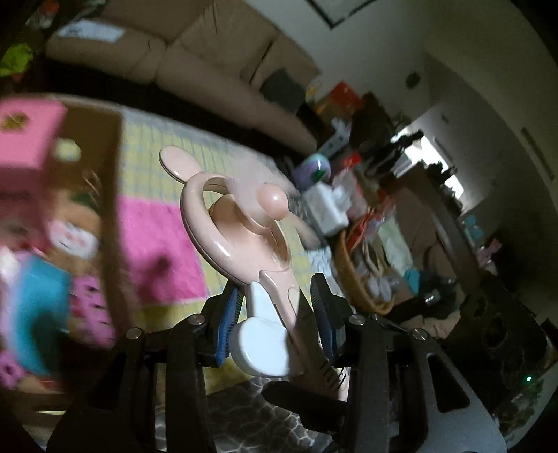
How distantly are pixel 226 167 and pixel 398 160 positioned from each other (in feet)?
11.162

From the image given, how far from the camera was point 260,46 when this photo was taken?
1093 mm

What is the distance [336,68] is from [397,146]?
1.696m

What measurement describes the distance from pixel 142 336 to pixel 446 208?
2.294 m

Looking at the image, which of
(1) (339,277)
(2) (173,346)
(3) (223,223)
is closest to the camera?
(2) (173,346)

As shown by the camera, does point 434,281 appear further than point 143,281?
Yes

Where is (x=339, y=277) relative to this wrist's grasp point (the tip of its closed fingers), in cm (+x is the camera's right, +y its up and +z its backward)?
(18.7, -12.5, -48.3)

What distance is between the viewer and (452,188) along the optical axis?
1.606 m

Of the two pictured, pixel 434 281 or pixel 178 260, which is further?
pixel 434 281

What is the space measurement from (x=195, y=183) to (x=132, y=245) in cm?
21.4

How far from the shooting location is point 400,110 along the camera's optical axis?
262.3 cm

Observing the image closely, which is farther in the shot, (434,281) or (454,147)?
(454,147)

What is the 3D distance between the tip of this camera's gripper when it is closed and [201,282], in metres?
0.222

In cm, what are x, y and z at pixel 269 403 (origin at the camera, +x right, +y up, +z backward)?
(-1.4, -28.8, -25.6)

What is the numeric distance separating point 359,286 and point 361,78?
241.7 cm

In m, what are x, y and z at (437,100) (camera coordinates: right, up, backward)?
(2.888, 2.246, -2.578)

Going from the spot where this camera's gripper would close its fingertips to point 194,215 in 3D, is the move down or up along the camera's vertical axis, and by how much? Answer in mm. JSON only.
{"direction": "up", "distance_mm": 39}

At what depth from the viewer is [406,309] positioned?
0.673 metres

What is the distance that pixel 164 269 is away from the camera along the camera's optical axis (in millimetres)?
276

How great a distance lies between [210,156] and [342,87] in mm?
2105

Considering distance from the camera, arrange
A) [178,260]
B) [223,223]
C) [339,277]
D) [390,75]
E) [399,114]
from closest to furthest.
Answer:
[223,223] → [178,260] → [339,277] → [390,75] → [399,114]

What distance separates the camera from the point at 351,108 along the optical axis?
77.46 inches

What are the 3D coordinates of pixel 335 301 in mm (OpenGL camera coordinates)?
(27, -36, -93)

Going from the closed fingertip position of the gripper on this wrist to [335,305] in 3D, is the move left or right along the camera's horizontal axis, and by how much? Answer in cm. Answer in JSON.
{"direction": "right", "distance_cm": 2.6}

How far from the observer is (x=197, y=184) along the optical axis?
117 millimetres

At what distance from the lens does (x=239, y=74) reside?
1198mm

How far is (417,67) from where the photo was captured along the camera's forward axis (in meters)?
1.844
